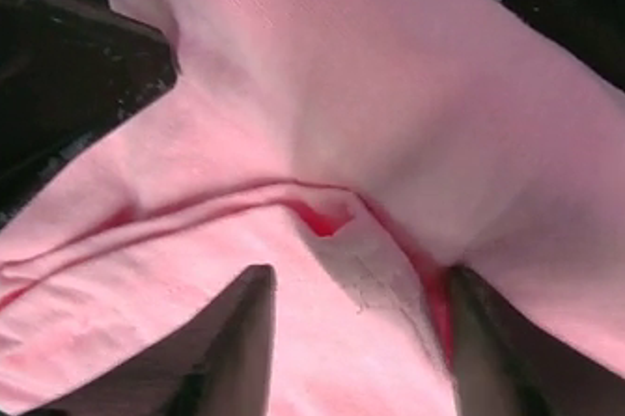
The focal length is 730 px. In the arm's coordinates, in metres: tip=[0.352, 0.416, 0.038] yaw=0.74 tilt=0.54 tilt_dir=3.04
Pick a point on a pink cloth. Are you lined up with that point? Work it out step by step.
Pink cloth: pixel (366, 129)
Spot straight below the gripper: (369, 264)
Offset right in the image ≈ -0.001 m
Offset up in the image ≈ 0.030 m
Image right, in the arm's axes = (cos(yaw), sin(yaw)) = (cos(0.74), sin(0.74)) = (0.738, 0.674)
Image up, in the arm's axes = (-sin(yaw), cos(yaw)) = (-0.674, 0.738)
Move = offset right × image right + offset up × image up = -0.001 × (0.738, 0.674) + 0.030 × (-0.674, 0.738) = (-0.021, 0.021) m
Target = tip + move = (0.352, 0.416) + (-0.021, 0.021) = (0.331, 0.437) m
Distance to move = √((-0.021)² + 0.021²) = 0.030 m
Lined up (within 0.02 m)? 0.030 ≥ 0.02, so no
